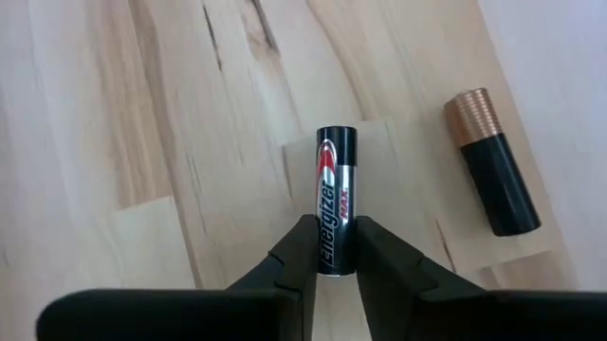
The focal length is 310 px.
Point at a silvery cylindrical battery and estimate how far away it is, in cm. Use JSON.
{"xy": [336, 137], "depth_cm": 9.9}
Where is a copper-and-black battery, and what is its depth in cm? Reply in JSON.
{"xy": [479, 136], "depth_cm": 9.9}
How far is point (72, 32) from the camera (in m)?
0.126
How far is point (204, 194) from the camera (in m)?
0.116
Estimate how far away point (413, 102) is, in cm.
11.2
